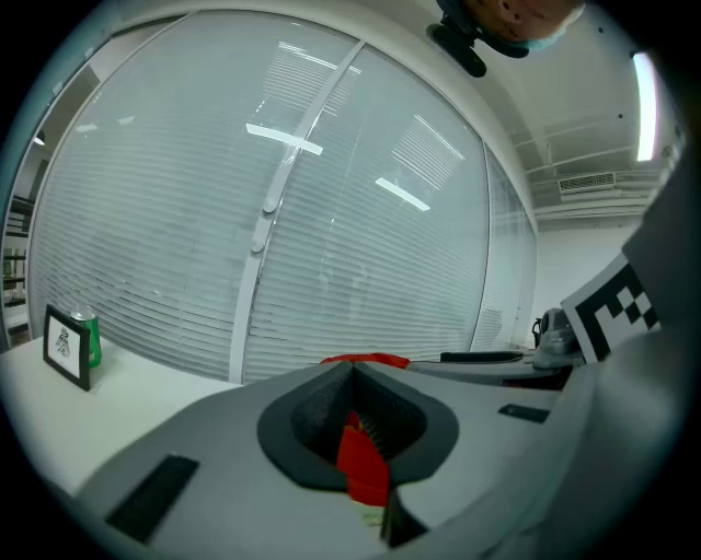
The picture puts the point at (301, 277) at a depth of 40 cm.
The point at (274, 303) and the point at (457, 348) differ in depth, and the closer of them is the point at (274, 303).
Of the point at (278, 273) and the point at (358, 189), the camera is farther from the point at (358, 189).
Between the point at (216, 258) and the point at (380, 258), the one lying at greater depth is the point at (380, 258).
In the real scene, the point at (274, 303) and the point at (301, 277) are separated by 9 cm, point to point.
